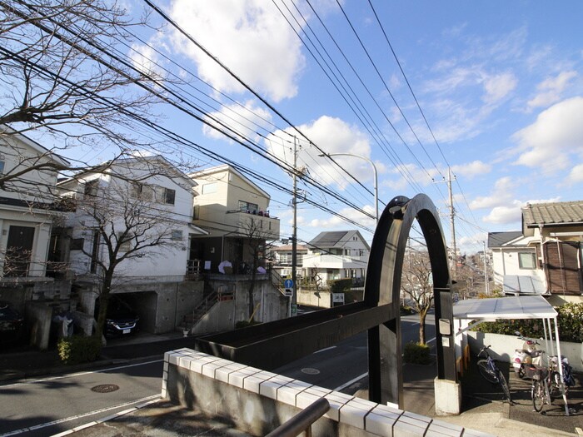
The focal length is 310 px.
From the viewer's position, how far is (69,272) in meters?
16.8

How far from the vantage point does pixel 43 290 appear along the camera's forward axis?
15617mm

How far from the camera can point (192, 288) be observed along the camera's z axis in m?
20.9

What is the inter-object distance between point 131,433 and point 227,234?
74.7ft

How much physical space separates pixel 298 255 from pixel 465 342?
36.2 metres

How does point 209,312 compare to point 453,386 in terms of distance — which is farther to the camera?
point 209,312

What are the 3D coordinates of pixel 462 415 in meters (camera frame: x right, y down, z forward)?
(4.72, 5.44, 8.45)

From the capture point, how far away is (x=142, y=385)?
10.1 metres

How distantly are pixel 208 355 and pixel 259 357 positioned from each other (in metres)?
0.63

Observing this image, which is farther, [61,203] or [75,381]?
[75,381]

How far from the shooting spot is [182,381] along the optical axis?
3.50 metres

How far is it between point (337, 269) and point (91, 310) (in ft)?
101

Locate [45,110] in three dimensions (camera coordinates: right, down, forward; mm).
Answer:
(-3779, -1662, 4703)

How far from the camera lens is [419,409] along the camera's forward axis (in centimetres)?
909

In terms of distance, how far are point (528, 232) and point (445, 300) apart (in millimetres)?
13323

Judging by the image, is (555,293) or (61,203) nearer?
(61,203)

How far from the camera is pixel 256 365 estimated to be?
11.5 ft

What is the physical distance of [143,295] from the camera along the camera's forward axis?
64.1 ft

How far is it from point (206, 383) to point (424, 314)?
14.2 meters

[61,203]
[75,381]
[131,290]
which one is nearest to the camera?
[61,203]

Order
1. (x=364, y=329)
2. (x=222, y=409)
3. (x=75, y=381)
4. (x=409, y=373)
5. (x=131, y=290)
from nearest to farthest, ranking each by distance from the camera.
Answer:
(x=222, y=409), (x=364, y=329), (x=75, y=381), (x=409, y=373), (x=131, y=290)

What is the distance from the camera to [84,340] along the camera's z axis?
12102 millimetres

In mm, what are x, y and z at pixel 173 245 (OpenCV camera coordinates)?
(-7484, 1745, 19453)
